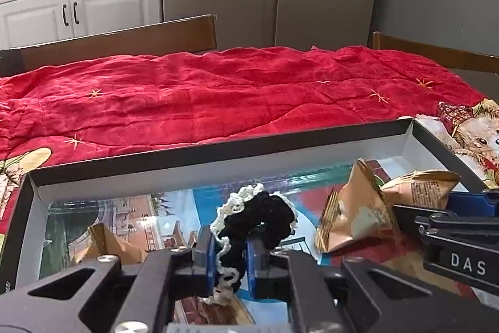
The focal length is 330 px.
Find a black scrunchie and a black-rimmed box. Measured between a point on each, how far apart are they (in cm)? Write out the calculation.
Black scrunchie: at (267, 214), depth ≈ 15.0 cm
Black-rimmed box: at (403, 142), depth ≈ 27.5 cm
Gap across the image ≈ 14.7 cm
Depth gap = 27.5 - 15.0 = 12.5 cm
Total distance = sqrt(gap across the image^2 + depth gap^2) = sqrt(14.7^2 + 12.5^2) = 19.3 cm
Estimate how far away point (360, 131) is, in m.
0.260
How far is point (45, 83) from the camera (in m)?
0.392
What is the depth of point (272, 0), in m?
1.220
